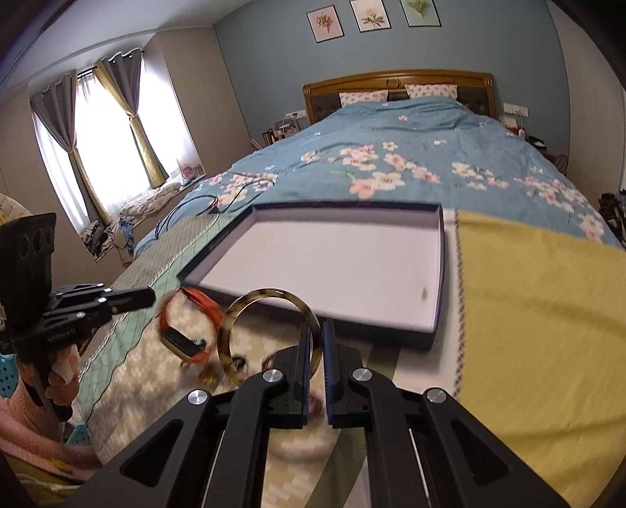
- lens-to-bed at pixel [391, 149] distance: 0.77 m.
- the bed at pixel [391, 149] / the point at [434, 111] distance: 1.00 m.
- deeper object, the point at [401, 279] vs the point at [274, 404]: The point at [401, 279].
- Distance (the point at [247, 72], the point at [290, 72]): 0.59 m.
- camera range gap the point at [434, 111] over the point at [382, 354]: 1.08 m.
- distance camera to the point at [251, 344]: 0.21 m.
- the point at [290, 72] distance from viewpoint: 1.86 m.
